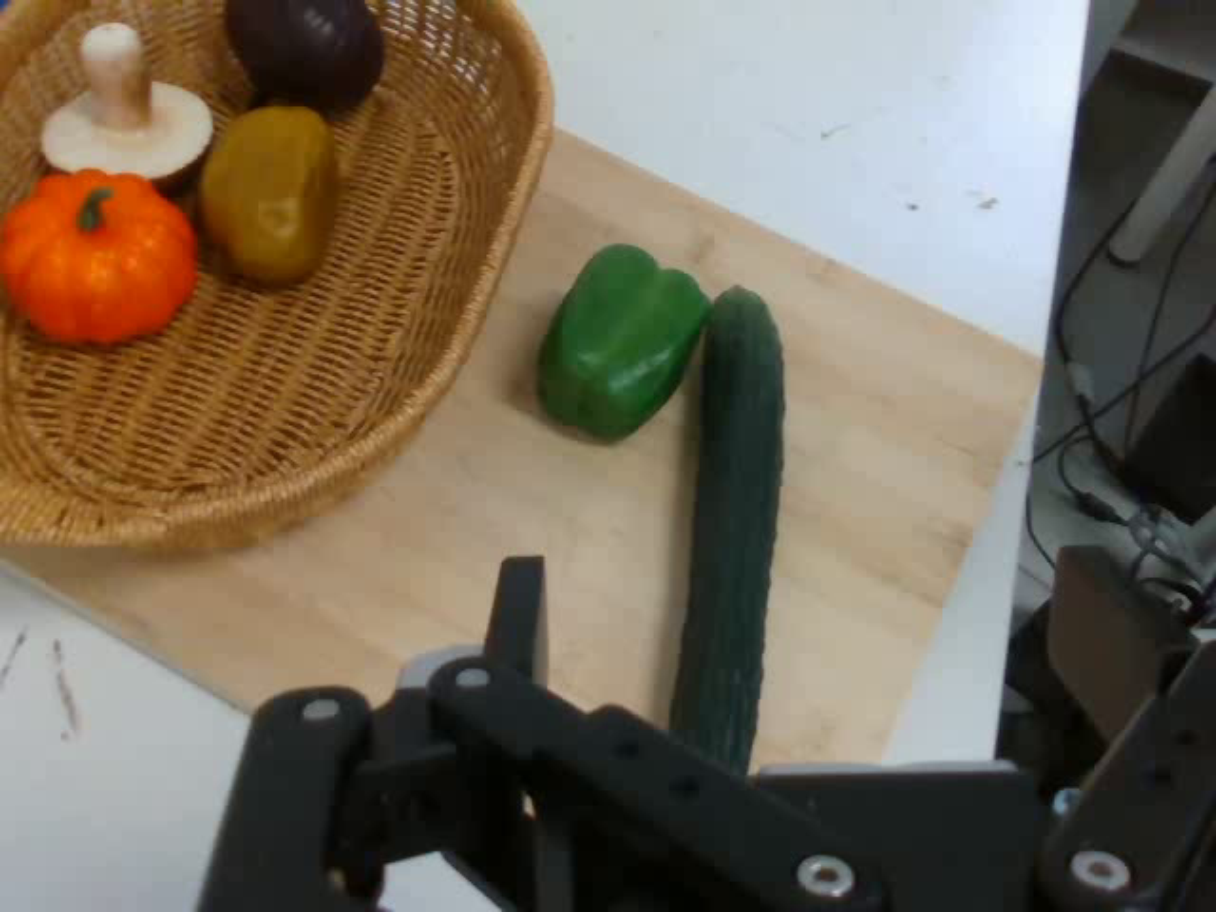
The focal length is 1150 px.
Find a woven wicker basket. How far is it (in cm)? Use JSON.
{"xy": [204, 436], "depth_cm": 52.4}
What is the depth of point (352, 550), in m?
0.511
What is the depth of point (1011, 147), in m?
0.698
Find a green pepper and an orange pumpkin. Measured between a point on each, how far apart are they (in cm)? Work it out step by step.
Green pepper: pixel (622, 337), depth ≈ 52.0 cm
Orange pumpkin: pixel (99, 266), depth ≈ 50.3 cm
Offset in the image plane ≈ 22.9 cm
Depth offset = 52.0 − 50.3 = 1.7 cm
Total distance = √(offset in the image plane² + depth offset²) = √(22.9² + 1.7²) = 23.0 cm
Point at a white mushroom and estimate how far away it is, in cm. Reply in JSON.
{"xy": [133, 124], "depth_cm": 55.6}
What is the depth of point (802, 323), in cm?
60.6
